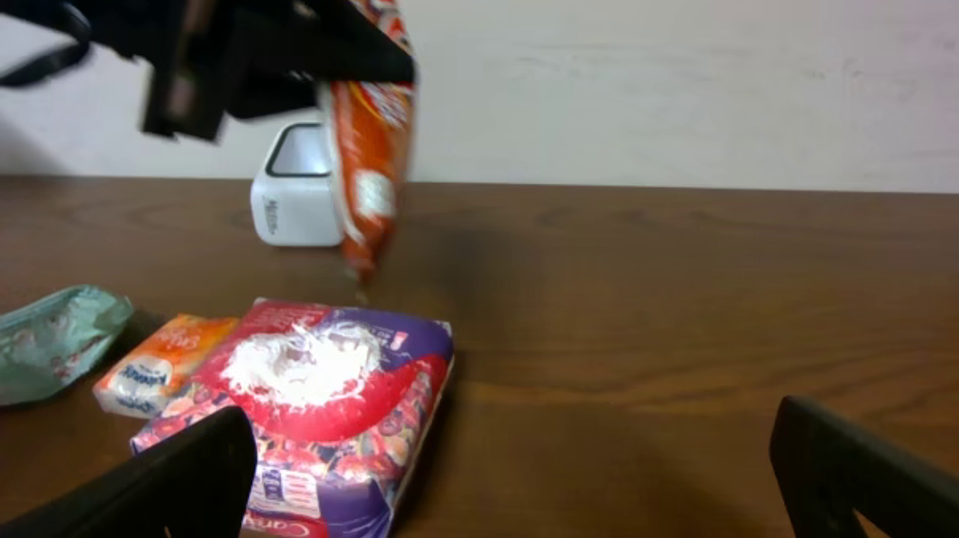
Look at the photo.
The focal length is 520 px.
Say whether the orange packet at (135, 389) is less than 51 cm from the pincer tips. yes
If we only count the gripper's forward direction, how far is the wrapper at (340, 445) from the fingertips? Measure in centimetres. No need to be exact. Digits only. 10
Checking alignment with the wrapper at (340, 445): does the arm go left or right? left
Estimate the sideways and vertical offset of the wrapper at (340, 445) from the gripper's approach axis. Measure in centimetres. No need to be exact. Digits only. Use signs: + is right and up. -7, -9
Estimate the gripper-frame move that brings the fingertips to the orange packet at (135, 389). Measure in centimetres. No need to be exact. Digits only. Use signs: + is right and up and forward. -21, -12, 16
